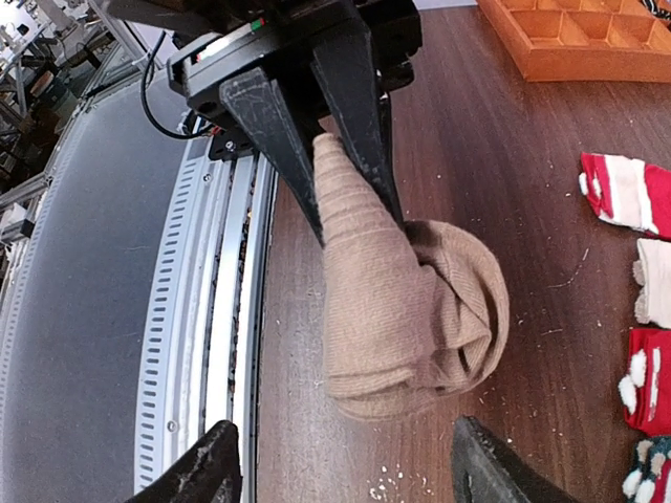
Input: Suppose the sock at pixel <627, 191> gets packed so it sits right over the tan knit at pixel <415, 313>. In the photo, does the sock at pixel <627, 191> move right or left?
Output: left
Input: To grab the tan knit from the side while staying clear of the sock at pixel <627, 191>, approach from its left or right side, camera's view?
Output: left
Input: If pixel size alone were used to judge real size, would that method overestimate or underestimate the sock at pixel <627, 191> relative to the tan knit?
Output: underestimate
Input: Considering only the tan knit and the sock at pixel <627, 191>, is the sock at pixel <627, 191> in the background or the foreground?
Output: the background
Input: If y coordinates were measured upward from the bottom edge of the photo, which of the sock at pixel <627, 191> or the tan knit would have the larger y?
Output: the sock
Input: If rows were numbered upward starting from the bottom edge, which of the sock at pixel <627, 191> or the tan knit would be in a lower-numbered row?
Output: the tan knit
